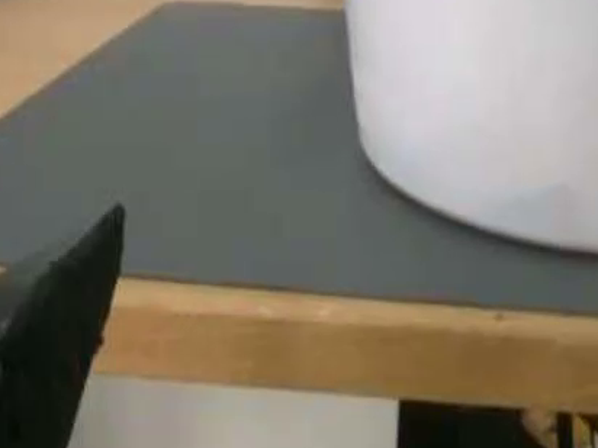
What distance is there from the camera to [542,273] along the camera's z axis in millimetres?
252

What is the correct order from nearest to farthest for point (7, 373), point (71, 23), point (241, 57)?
point (7, 373) < point (241, 57) < point (71, 23)

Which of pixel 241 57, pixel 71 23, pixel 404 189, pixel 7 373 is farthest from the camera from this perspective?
pixel 71 23

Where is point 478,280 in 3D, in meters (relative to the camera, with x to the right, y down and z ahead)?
(0.064, 0.015, 0.250)

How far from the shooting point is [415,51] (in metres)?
0.26

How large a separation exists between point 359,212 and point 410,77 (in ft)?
0.17

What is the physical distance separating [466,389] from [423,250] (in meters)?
0.05

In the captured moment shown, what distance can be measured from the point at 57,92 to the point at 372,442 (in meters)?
0.76

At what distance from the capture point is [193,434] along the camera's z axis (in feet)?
3.63

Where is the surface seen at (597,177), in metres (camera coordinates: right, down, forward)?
(0.105, -0.012, 0.244)

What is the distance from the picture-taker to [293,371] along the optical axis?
0.25 meters

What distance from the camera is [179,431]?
110.6 centimetres

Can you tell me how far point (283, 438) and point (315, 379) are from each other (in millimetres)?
866

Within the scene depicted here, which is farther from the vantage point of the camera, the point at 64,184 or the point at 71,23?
the point at 71,23

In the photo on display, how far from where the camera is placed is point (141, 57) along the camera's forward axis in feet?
1.58

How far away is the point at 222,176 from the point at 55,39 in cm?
26.8

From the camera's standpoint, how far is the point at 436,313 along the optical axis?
236mm

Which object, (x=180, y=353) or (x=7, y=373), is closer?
(x=7, y=373)

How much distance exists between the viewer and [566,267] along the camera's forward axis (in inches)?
10.05

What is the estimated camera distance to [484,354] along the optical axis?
0.23 m

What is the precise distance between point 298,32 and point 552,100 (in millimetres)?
327

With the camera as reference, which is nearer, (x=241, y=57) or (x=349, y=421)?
(x=241, y=57)

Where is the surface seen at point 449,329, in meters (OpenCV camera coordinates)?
(0.050, 0.026, 0.230)
